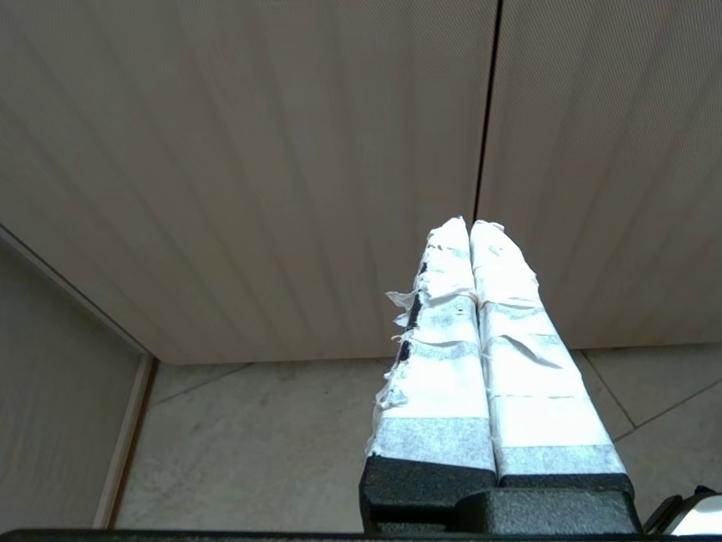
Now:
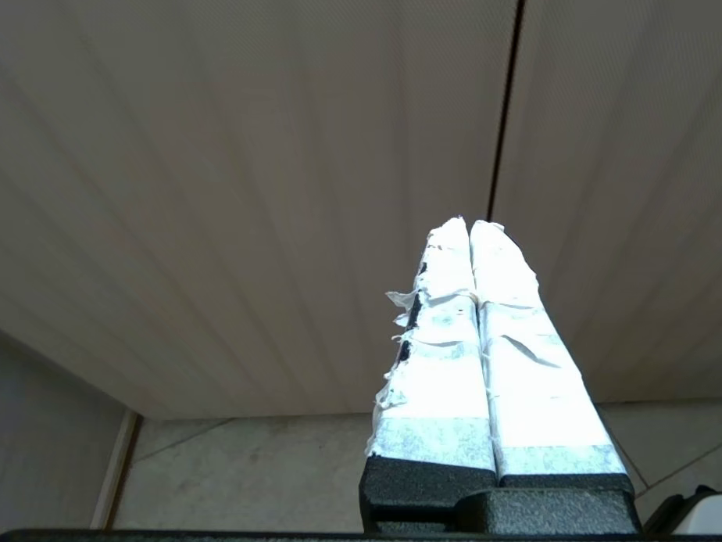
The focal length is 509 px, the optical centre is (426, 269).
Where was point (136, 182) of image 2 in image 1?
[176, 92]
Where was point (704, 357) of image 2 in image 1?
[685, 294]
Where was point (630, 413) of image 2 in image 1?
[619, 360]
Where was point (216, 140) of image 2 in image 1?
[250, 48]
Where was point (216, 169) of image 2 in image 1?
[247, 78]
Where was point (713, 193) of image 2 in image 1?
[681, 109]
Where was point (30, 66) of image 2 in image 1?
out of view
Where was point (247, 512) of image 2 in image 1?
[258, 450]
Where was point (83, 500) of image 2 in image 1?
[106, 434]
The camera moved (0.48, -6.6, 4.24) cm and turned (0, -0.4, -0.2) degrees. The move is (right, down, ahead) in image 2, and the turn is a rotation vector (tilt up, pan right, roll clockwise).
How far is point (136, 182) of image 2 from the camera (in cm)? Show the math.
In image 1: (176, 92)
Lens distortion: small
Corrected for the turn = (176, 92) rotated by (0, 0.4, 0.2) degrees = (181, 92)
Shift in y = 92 - 182 = -90 px
Pixels from centre = 92 - 269 = -177 px
Depth = (focal length * move down - pixels from centre * move ahead) / shift = (509 * (-6.6) - (-177) * 4.24) / (-90) = (-3359.4 - (-750.48)) / (-90) = -2608.92 / (-90) = 29.0 cm
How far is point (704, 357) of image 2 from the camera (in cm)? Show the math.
In image 1: (685, 294)
Lens distortion: small
Corrected for the turn = (685, 294) rotated by (0, 0.4, 0.2) degrees = (689, 295)
Shift in y = 295 - 357 = -62 px
Pixels from centre = 295 - 269 = 26 px
Depth = (focal length * move down - pixels from centre * move ahead) / shift = (509 * (-6.6) - 26 * 4.24) / (-62) = (-3359.4 - 110.24) / (-62) = -3469.64 / (-62) = 56.0 cm
